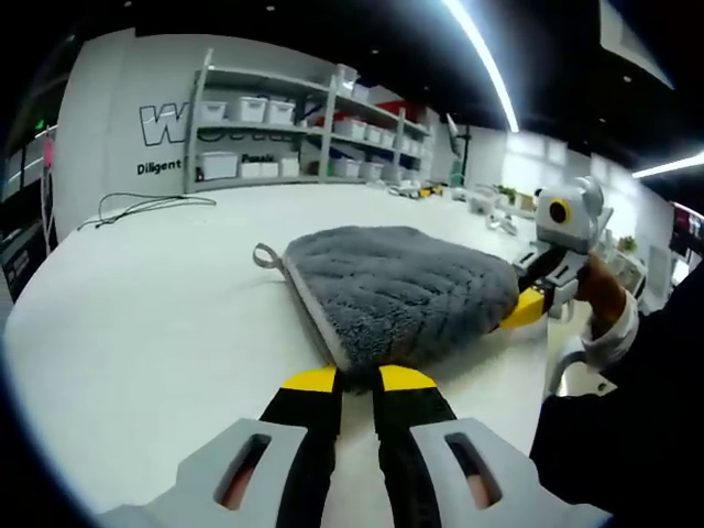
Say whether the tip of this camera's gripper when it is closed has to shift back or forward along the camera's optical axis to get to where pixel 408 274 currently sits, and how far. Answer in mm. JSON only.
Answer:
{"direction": "forward", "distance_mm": 37}

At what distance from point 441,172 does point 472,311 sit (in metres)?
6.00

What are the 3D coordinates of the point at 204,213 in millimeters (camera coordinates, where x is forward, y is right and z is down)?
(511, -396, -130)

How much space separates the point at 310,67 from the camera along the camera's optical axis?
7.896 feet

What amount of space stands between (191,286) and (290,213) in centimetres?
37.8

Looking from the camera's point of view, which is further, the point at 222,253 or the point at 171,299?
the point at 222,253

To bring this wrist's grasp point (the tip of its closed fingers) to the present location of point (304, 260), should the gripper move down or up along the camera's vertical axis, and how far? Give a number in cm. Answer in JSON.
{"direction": "up", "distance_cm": 5.3}

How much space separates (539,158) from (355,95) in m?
4.60

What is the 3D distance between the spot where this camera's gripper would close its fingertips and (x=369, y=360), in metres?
0.02

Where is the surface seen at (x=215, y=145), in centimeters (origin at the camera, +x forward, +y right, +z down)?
(206.1, -159.4, -133.5)

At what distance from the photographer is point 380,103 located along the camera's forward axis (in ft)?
11.85

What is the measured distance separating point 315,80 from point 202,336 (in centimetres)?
362.1

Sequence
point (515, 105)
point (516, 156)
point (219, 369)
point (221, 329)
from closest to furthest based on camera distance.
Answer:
point (219, 369)
point (221, 329)
point (515, 105)
point (516, 156)

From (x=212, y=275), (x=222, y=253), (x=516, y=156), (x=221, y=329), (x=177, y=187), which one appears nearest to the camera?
(x=221, y=329)

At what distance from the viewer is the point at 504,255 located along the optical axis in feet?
1.51

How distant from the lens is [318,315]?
142mm

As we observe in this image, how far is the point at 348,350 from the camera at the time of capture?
0.373ft

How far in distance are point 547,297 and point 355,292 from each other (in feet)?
0.57

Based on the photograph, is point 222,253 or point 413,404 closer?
point 413,404

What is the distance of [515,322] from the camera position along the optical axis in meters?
0.16

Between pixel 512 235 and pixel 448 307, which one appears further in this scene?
pixel 512 235

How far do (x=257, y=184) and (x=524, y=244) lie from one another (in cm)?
266.2

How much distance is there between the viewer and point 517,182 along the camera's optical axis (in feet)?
14.76

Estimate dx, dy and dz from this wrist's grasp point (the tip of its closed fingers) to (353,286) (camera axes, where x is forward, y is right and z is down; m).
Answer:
(0.029, 0.001, -0.035)

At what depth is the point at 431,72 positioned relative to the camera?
105.88 inches

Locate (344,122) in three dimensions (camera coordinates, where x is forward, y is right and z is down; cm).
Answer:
(276.1, -14.6, -190.4)

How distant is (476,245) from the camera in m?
0.50
